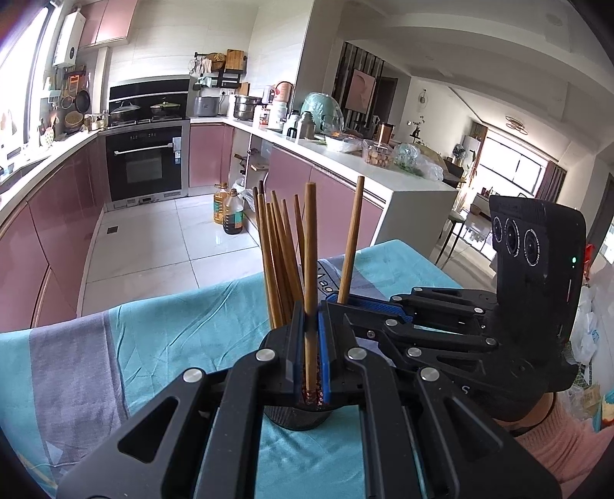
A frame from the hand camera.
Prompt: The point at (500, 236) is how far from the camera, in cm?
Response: 8.8 centimetres

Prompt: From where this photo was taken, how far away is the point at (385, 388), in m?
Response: 0.062 metres

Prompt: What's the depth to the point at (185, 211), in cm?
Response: 186.9 centimetres

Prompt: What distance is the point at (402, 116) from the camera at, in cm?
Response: 371.1 centimetres

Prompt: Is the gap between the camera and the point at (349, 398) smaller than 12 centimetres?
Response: yes

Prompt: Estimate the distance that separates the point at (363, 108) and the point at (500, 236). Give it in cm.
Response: 392.9 centimetres

